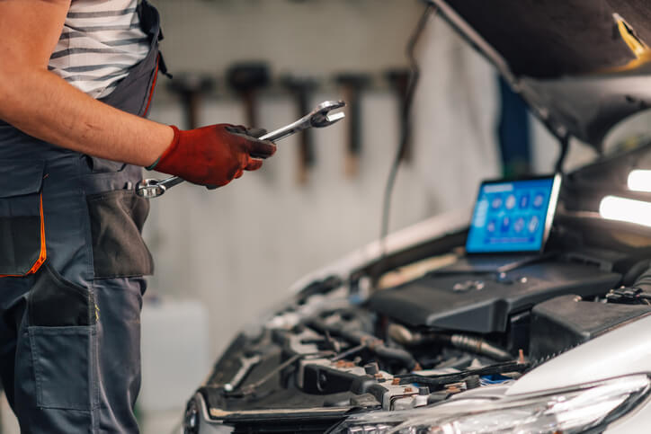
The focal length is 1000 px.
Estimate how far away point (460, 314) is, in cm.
165.5
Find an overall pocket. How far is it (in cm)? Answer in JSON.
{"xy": [63, 341], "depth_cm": 138.9}
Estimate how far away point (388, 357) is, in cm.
167.4
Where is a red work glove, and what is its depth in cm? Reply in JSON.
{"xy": [213, 155], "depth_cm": 142.6}
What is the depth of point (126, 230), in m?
1.45
